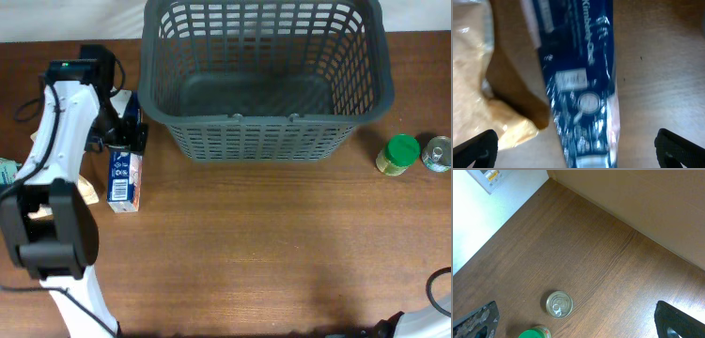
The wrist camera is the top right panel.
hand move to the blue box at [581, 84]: 0.1cm right, 2.4cm up, 2.8cm forward.
